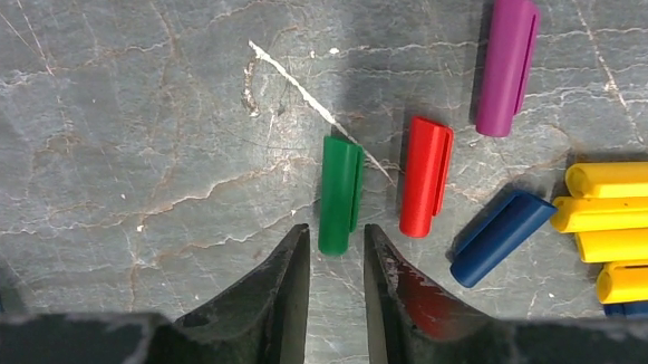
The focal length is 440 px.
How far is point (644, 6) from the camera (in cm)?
12.9
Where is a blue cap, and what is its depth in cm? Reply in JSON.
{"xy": [522, 212], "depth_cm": 14.5}
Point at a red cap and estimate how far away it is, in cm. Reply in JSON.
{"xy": [431, 139], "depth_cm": 13.7}
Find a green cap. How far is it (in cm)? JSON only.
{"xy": [341, 179], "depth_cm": 14.8}
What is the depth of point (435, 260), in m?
0.165
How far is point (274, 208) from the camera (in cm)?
16.4
